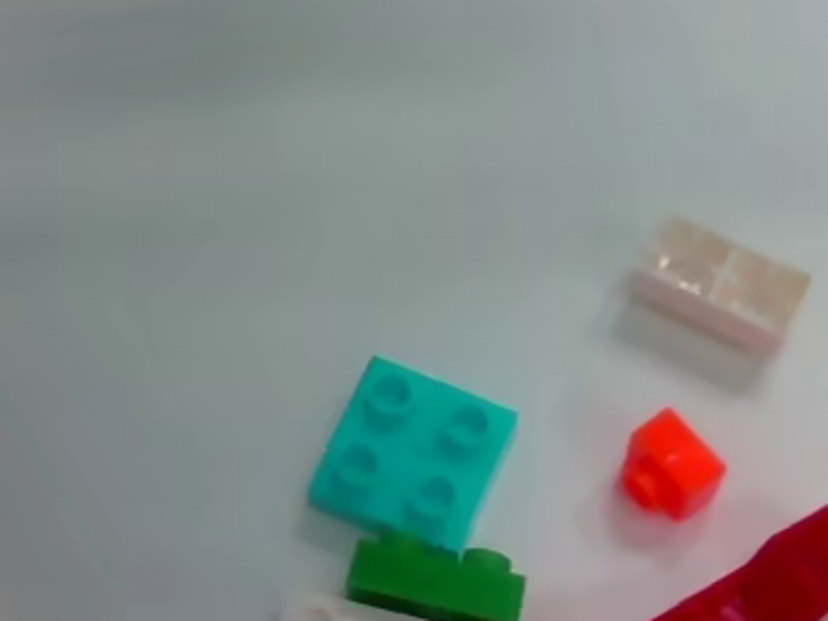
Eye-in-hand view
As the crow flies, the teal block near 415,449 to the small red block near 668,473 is 1.8 inches.
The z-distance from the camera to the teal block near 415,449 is 11.1 inches.
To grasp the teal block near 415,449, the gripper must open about 1.2 inches.
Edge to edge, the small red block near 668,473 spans 0.7 inches.
